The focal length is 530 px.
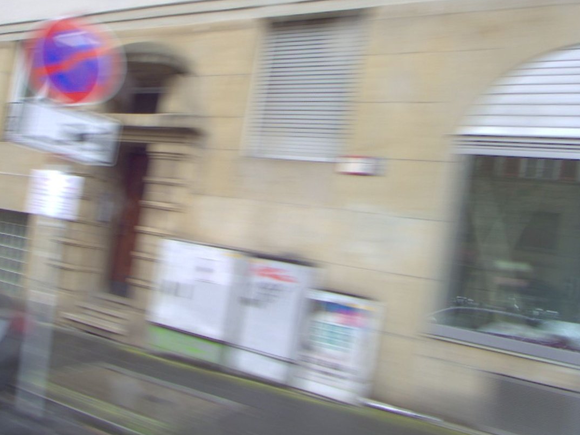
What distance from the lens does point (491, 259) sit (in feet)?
19.1

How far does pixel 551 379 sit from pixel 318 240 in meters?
2.61

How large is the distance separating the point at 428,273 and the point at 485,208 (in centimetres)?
88

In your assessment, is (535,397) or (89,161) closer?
(89,161)

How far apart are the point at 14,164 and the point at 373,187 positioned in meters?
6.19

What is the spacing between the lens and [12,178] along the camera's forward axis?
8.60m

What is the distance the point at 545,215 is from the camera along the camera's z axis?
19.4 feet

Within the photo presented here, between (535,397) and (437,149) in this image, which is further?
(437,149)

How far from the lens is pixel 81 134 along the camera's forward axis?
3627 mm

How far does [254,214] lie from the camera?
6.70 m

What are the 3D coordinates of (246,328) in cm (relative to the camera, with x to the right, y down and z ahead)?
(-51, 123, 609)

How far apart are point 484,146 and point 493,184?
0.52 meters

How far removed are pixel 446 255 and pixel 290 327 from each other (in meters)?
1.79

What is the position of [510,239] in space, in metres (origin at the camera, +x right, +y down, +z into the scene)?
(2.18, 0.22, 5.71)

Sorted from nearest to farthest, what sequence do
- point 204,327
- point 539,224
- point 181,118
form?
1. point 539,224
2. point 204,327
3. point 181,118

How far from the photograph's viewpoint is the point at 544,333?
18.5 feet

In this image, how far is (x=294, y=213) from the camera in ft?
21.3

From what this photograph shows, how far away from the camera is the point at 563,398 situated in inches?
206

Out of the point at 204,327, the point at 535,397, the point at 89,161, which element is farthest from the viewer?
the point at 204,327

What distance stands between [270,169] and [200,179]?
103cm

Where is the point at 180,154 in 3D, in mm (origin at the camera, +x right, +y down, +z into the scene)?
(-1481, -821, 7074)

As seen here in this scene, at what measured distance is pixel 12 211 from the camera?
853cm
